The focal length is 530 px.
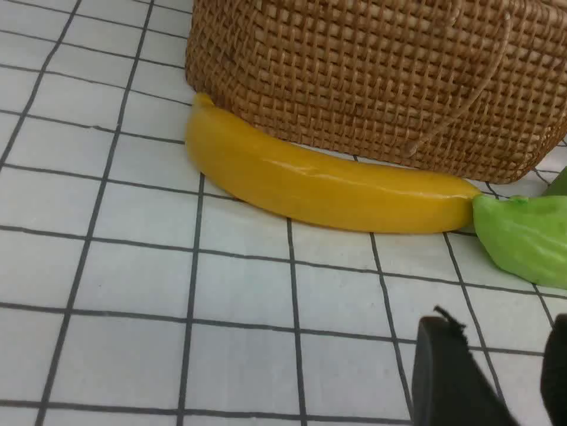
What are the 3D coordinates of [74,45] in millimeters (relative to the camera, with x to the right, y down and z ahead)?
(-134, -107, 348)

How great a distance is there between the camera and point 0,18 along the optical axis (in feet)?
1.143

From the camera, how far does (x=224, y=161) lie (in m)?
0.274

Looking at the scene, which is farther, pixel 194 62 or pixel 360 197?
pixel 194 62

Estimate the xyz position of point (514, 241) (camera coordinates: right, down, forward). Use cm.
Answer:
(12.0, 1.5, 27.5)

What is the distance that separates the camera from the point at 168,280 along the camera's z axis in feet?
0.782

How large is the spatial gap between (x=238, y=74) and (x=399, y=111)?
0.095m

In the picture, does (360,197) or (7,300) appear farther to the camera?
(360,197)

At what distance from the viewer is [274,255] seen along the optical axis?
26.6 cm

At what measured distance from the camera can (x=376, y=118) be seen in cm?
31.5

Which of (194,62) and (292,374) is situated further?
(194,62)

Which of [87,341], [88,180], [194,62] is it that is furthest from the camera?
[194,62]

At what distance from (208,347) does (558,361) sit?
0.146 m

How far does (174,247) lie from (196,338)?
50mm

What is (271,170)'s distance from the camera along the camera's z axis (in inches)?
10.35

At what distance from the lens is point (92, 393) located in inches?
7.69

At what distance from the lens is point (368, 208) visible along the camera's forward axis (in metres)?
0.274

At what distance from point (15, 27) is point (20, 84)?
0.203 ft

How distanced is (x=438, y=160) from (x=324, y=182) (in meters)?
0.112

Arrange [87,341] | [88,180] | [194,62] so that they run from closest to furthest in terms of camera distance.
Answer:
[87,341] → [88,180] → [194,62]

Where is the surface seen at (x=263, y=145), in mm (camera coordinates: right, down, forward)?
(-10, -33, 264)

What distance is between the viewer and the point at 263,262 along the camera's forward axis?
0.260 meters
